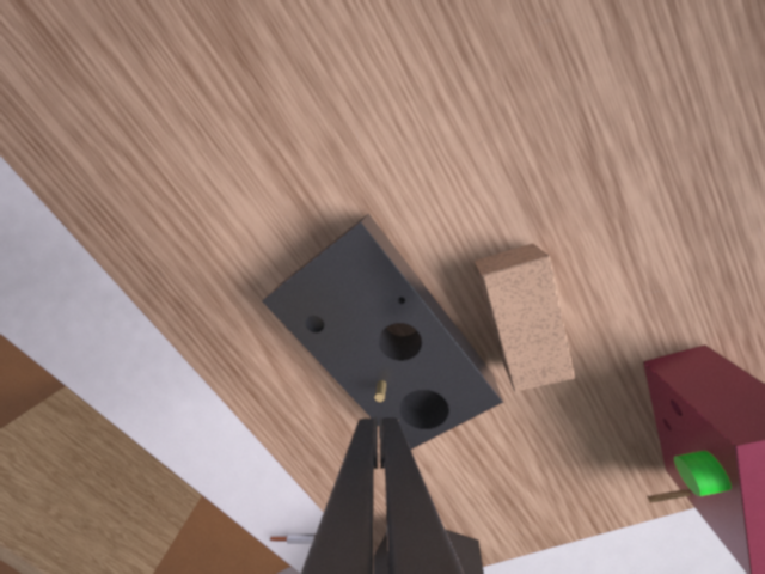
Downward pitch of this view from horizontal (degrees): 68
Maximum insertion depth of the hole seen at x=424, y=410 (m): 0.018
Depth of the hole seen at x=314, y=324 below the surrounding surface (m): 0.006
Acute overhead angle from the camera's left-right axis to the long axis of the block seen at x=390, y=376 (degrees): 52
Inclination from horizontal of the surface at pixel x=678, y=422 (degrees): 90
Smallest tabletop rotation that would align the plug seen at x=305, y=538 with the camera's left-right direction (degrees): 7
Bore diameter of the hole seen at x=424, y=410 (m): 0.032
